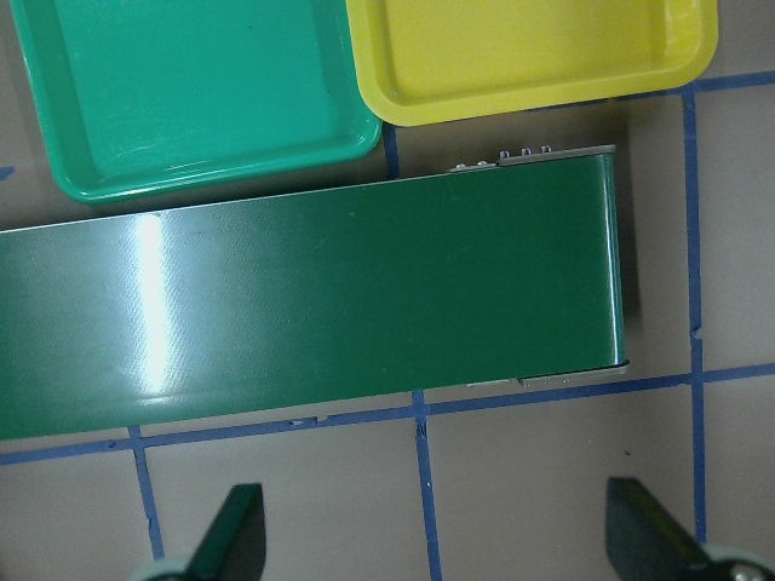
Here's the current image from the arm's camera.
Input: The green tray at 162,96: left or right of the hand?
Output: Left
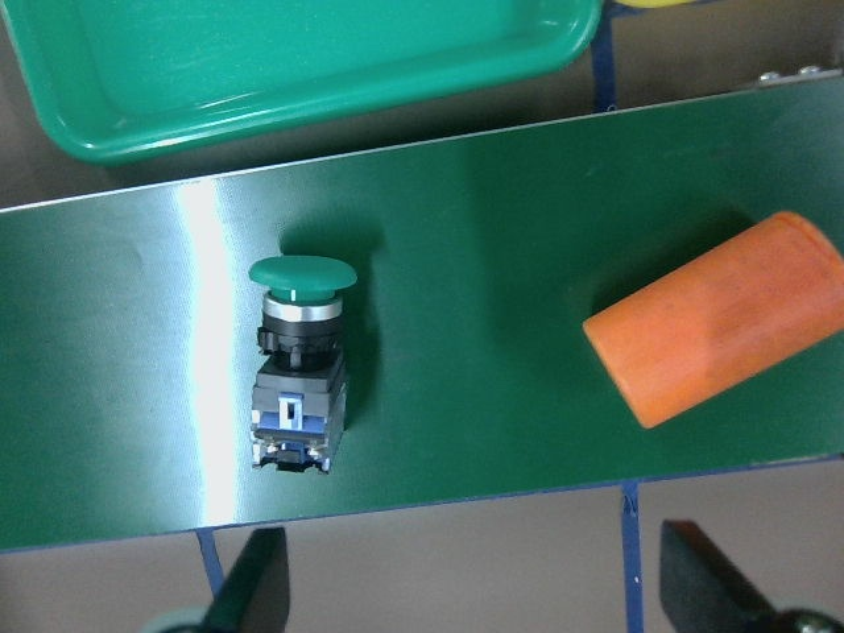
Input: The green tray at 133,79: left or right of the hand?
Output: Left
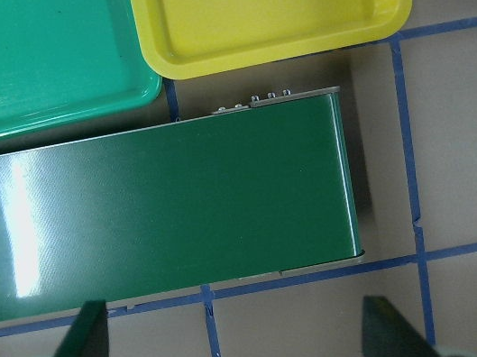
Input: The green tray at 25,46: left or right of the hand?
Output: Left
